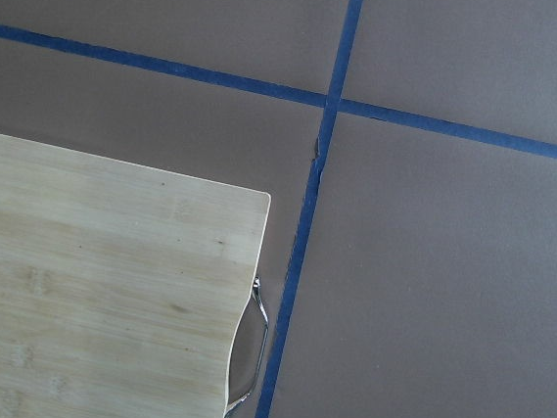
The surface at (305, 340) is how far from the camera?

354 mm

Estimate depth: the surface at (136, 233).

342 mm

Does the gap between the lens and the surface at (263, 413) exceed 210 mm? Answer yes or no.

yes

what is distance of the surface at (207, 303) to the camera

343 mm

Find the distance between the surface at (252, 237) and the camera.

341 mm

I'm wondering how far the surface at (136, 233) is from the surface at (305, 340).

154 mm

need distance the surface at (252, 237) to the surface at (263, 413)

138 mm

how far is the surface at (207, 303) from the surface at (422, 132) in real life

211 mm

